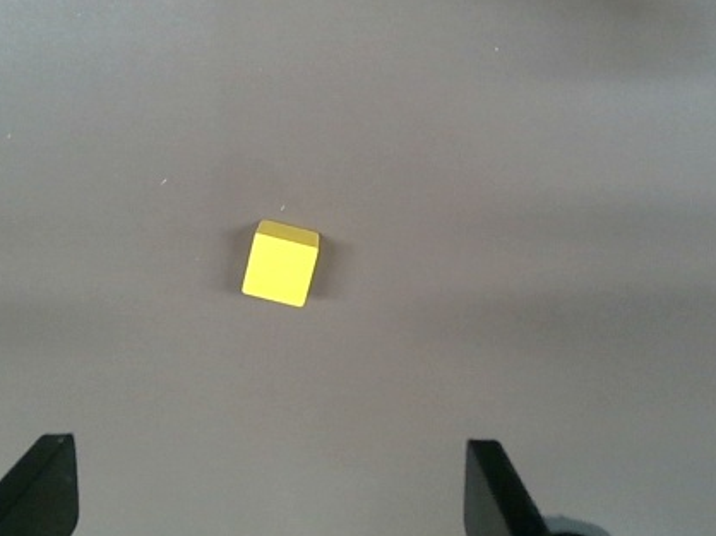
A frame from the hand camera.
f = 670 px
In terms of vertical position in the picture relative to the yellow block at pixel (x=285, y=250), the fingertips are further down.
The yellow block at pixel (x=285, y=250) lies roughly 13.6 in from the fingertips.
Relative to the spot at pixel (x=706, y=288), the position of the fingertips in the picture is lower.
